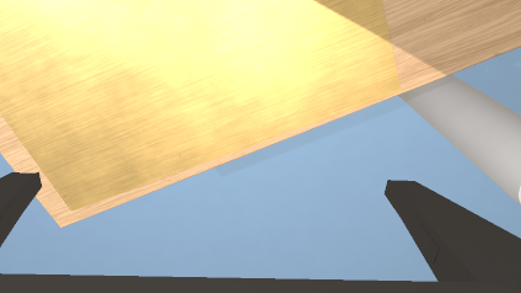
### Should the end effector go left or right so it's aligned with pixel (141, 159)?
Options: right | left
left

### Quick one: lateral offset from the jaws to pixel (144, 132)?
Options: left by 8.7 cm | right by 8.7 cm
left by 8.7 cm

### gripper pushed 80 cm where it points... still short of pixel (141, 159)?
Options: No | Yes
No

